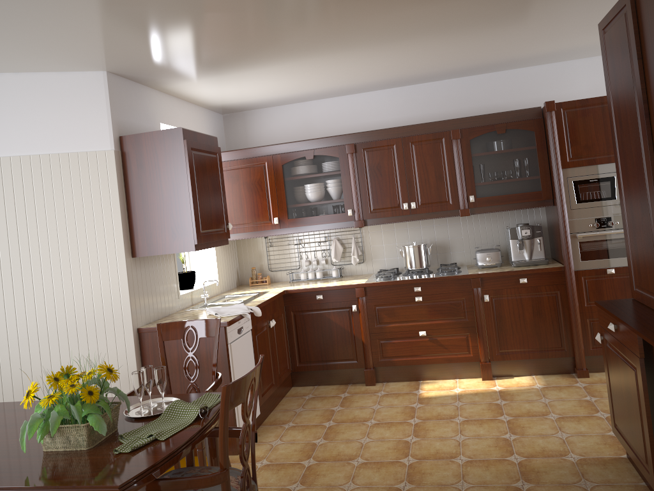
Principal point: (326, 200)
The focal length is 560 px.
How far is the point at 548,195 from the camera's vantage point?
171 inches

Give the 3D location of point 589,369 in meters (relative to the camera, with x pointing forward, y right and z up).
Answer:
(4.19, 1.95, -1.25)

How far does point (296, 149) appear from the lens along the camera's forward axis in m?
4.78

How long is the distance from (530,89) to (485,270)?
1.62 metres

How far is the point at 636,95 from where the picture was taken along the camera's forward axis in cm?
247

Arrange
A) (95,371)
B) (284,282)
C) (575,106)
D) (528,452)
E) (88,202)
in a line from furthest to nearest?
1. (284,282)
2. (575,106)
3. (88,202)
4. (528,452)
5. (95,371)

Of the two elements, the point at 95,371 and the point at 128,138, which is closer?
the point at 95,371

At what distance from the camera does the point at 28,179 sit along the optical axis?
3362 millimetres

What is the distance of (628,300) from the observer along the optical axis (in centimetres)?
282

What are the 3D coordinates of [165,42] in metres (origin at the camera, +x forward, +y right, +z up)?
(3.14, -0.90, 0.88)

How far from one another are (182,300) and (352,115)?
2.21 m

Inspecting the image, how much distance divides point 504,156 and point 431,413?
6.57 feet

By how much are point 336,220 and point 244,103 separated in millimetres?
1343

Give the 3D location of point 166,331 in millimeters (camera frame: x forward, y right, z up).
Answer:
(2851, -811, -662)

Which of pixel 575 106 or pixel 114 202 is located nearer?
pixel 114 202

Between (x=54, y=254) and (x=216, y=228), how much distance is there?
1.00 metres

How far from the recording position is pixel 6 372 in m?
3.26

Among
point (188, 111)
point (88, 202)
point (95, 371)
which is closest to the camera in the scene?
point (95, 371)

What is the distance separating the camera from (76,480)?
1531mm

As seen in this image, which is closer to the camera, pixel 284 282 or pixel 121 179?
pixel 121 179

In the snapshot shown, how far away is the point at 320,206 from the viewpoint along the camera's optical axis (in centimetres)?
473

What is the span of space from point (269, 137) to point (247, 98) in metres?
0.57

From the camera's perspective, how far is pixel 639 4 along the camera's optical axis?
235 cm
